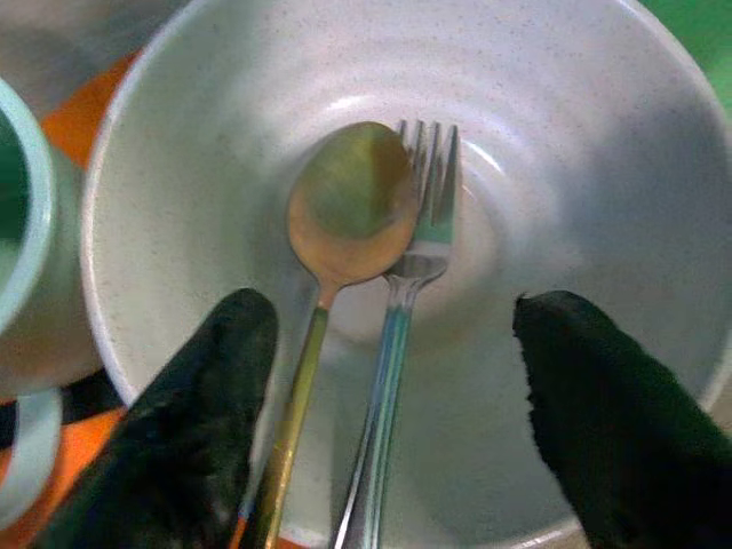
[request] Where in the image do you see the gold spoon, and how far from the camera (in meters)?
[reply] x=345, y=205, 0.133 m
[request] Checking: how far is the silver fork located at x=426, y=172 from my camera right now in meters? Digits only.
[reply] 0.151
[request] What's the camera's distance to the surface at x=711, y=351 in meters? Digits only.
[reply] 0.104
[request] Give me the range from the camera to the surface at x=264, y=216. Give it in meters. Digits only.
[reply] 0.149
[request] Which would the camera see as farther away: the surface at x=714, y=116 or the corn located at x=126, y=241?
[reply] Not found
